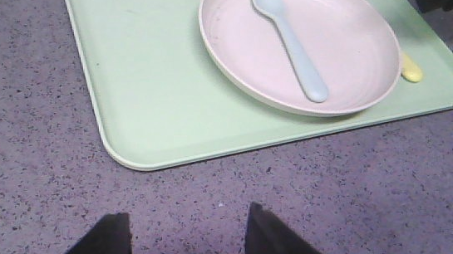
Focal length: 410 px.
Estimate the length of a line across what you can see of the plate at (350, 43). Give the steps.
Actual size ≈ 19.5 cm
Opposite edges: (199, 5), (398, 77)
Size in the image = sqrt((398 - 199)^2 + (77 - 5)^2) = 212 px
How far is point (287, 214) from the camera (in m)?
0.314
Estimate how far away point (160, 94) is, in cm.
35.7
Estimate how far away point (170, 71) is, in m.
0.374
